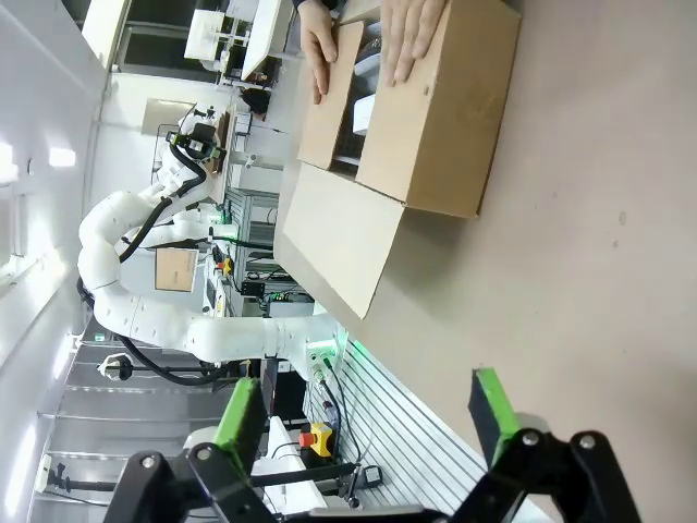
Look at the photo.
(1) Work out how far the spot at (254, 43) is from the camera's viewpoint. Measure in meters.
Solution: ~1.722m.
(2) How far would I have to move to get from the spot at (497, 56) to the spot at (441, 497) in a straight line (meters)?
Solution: ~0.704m.
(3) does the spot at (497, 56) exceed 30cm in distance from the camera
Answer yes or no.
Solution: Yes.
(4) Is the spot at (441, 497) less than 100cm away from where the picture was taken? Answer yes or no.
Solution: Yes.
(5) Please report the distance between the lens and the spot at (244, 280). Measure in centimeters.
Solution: ~236.1cm.
